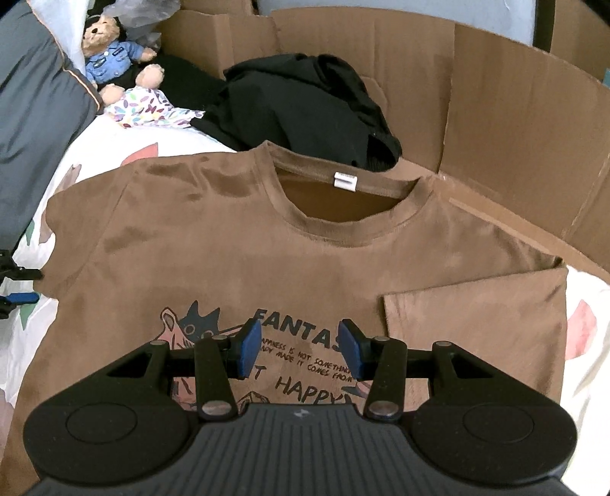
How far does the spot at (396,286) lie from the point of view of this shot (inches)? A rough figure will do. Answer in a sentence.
The distance from the camera to the spot at (396,286) comes out to 10 inches.
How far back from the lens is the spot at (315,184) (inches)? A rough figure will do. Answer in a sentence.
The distance from the camera to the spot at (315,184) comes out to 13 inches.
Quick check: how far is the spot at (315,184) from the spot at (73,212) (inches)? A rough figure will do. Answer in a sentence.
Measured point to point, the spot at (315,184) and the spot at (73,212) are 14 inches apart.
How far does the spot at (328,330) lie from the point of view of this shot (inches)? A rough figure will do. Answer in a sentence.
Seen from the camera, the spot at (328,330) lies at a depth of 9 inches.
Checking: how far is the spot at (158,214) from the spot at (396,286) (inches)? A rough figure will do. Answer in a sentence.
A string stretched from the spot at (158,214) to the spot at (396,286) would measure 11 inches.
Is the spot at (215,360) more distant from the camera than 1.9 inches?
Yep
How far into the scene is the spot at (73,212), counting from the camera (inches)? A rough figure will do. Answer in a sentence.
From where the picture was taken, the spot at (73,212) is about 13 inches away.
